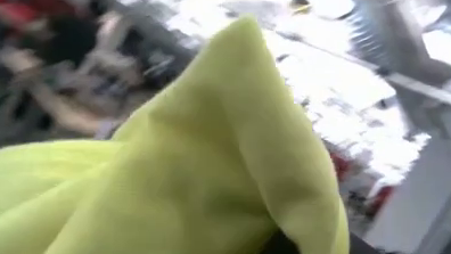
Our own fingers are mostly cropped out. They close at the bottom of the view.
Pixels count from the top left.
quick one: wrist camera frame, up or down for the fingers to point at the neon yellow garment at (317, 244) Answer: Up.
